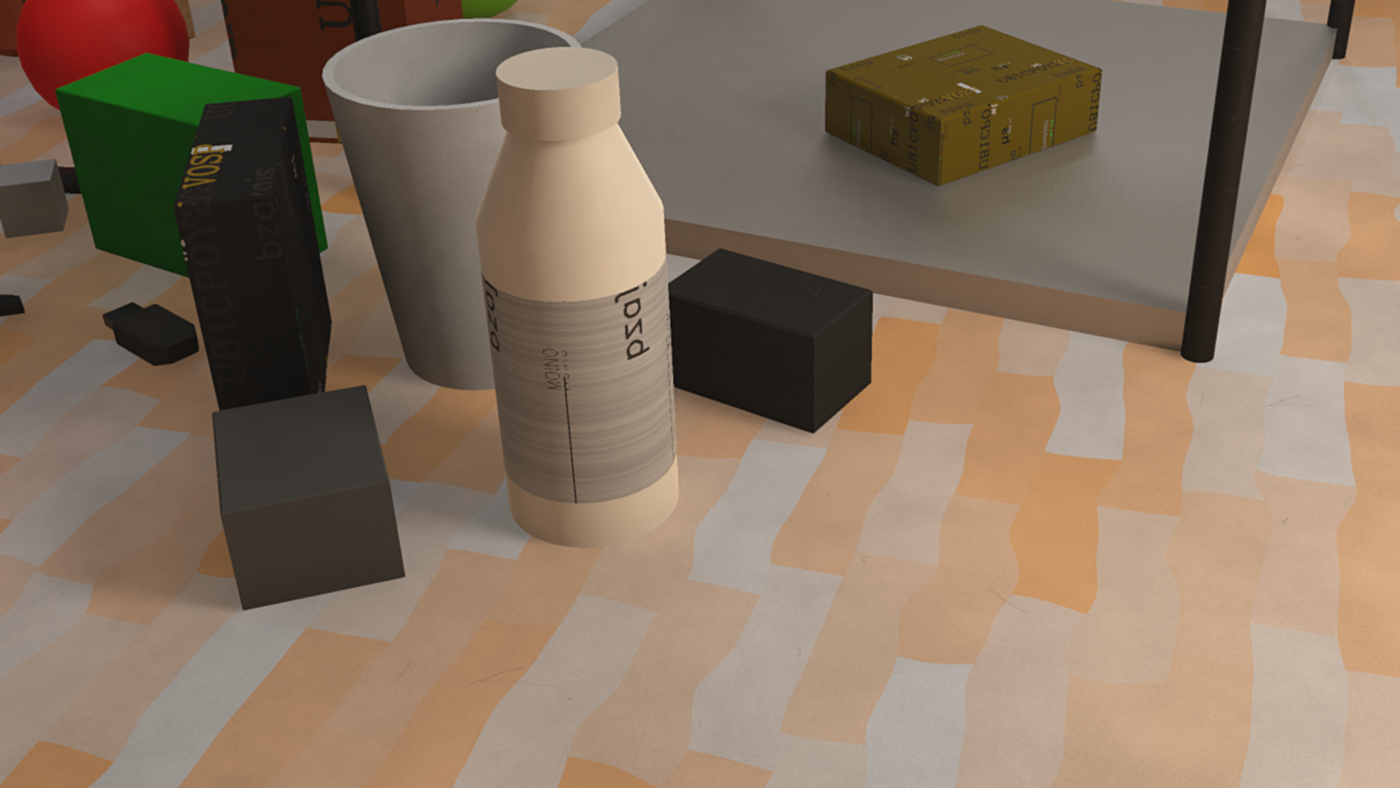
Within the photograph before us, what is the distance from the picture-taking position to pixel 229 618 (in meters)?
0.428

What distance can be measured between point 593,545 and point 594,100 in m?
0.125

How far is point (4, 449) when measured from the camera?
50.2 cm

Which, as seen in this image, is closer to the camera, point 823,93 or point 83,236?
point 83,236

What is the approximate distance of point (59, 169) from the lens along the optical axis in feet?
2.173

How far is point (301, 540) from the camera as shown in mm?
424

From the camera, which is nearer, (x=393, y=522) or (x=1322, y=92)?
(x=393, y=522)

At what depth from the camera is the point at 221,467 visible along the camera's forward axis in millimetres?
431

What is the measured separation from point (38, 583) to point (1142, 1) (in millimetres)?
605

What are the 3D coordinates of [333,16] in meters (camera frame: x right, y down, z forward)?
(-0.151, -0.155, 0.669)

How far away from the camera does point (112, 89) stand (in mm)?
584

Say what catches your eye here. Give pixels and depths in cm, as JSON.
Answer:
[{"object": "block", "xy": [770, 338], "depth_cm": 48.4}, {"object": "box", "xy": [254, 254], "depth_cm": 46.3}]

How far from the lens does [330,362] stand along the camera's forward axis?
0.541 m

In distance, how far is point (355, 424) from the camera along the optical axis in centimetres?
44.7

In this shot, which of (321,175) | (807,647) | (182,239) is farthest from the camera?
(321,175)

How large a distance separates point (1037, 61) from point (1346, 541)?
0.875ft

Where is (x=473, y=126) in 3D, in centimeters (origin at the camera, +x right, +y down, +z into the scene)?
(-6.5, -7.6, 46.4)

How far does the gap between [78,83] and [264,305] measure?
17.8cm
